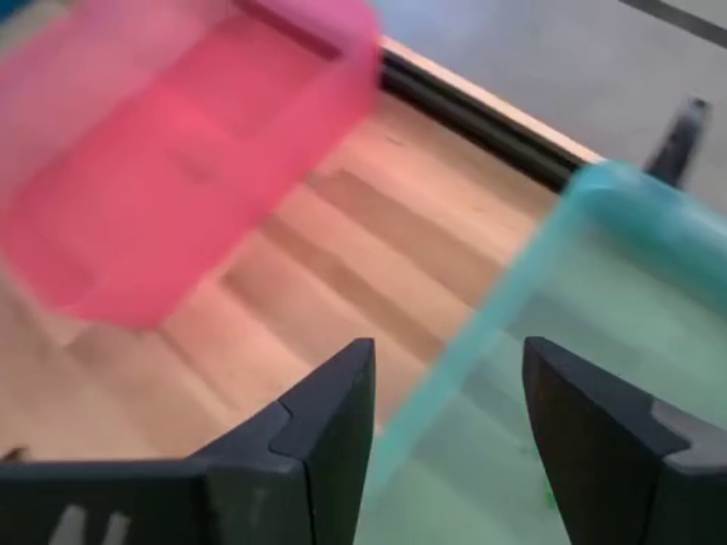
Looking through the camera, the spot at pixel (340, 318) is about 30.6cm away.
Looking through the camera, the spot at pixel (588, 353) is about 27.4cm away.
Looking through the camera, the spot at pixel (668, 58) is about 131.1cm away.
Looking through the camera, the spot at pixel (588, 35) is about 137.7cm away.
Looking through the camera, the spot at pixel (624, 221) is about 27.5cm away.
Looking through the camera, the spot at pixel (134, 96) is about 40.8cm away.
